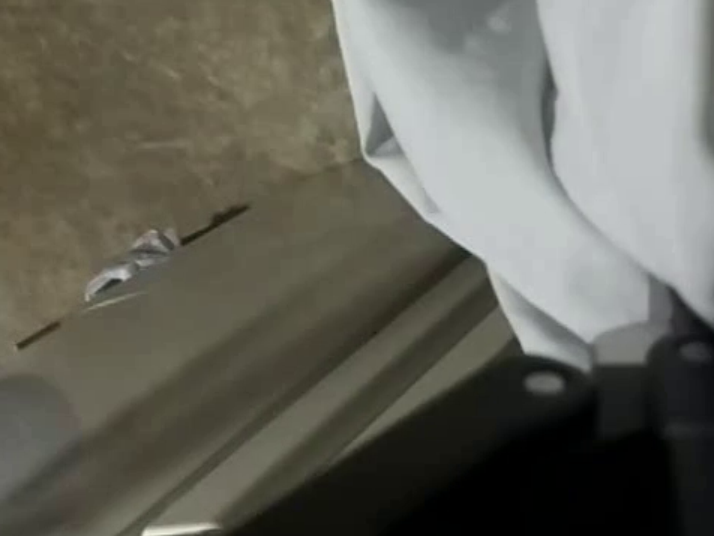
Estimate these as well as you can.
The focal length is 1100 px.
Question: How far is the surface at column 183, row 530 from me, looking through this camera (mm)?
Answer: 408 mm

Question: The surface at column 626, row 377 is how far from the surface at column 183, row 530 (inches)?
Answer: 12.1 in

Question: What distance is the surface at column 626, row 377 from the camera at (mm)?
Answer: 123 mm

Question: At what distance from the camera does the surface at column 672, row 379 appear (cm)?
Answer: 11.9 cm

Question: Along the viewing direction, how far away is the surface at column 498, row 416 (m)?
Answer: 0.115 m

